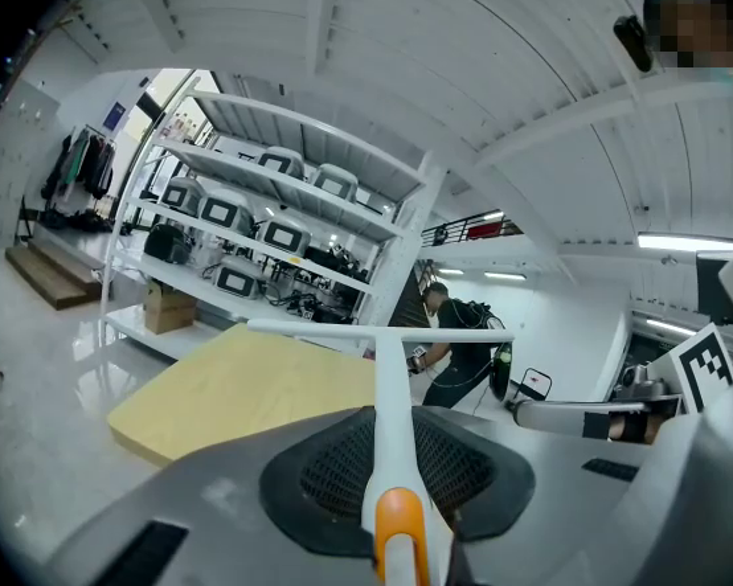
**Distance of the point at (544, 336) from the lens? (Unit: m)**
3.04 m

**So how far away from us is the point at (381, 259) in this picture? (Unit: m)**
1.74 m

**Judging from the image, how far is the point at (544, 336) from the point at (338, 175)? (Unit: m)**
4.46 m

